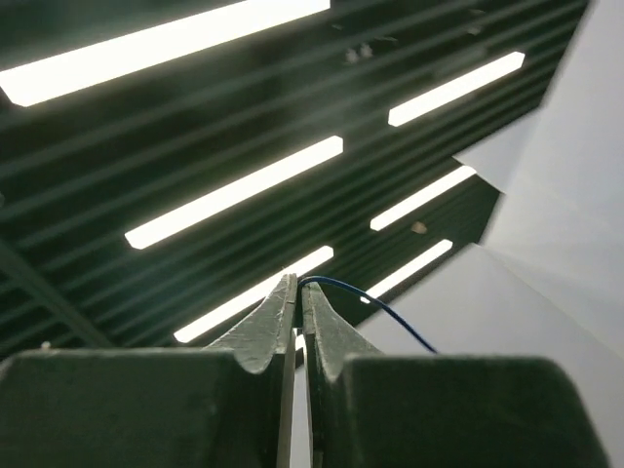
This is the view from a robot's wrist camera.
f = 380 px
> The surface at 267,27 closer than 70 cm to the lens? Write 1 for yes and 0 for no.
0
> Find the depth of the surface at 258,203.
201 cm from the camera.
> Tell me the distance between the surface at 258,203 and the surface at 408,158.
110 cm
